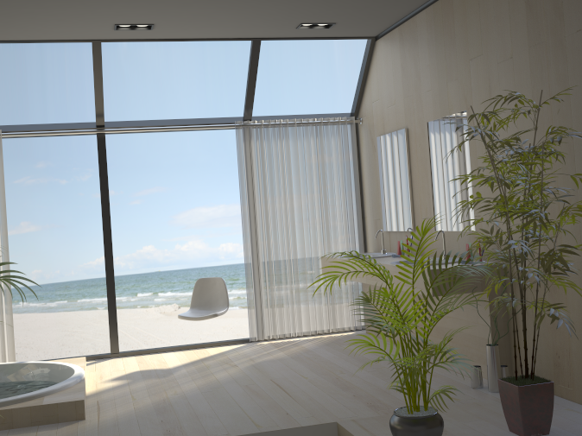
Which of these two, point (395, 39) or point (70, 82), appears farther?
point (70, 82)

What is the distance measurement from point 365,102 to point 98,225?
10875mm

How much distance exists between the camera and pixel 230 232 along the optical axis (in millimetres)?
17443

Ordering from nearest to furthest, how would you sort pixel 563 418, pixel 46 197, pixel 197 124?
pixel 563 418, pixel 197 124, pixel 46 197

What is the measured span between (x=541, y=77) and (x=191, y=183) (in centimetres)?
1335

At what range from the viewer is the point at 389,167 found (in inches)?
268

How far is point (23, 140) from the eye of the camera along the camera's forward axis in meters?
16.4

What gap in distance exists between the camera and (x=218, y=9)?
5651 mm

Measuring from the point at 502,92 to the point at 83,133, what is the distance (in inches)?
147

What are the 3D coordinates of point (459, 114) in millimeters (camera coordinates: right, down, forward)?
(1222, -751, 5536)

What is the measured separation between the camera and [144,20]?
5814mm

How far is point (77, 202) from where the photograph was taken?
16.8 meters

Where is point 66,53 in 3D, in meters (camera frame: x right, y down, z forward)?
(-4.97, -3.63, 16.75)

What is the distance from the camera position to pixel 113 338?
6.97m

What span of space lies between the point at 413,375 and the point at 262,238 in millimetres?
3889

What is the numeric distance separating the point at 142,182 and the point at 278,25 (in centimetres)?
1139

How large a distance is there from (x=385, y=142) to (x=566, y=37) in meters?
2.70

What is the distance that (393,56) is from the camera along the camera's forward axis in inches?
260

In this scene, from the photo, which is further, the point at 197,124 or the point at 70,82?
the point at 70,82

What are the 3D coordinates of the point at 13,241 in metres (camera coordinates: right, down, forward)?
(-5.93, 0.50, 16.26)

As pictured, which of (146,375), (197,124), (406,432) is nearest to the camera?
(406,432)

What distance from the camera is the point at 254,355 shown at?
6626 mm

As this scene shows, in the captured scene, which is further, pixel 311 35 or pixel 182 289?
pixel 182 289
